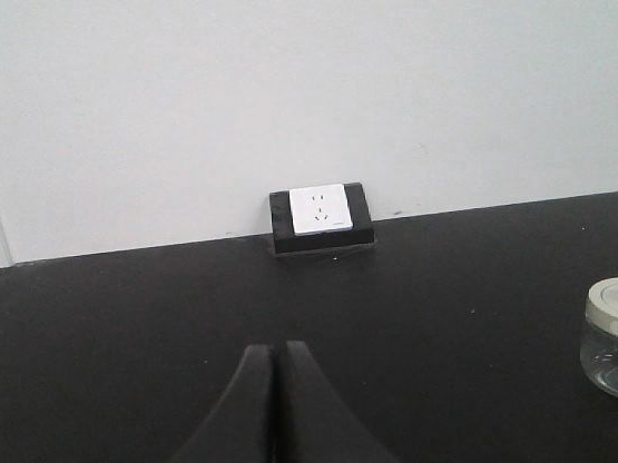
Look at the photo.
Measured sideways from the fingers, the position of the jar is 10.3in to the right.
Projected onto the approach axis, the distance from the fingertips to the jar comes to 10.2in.
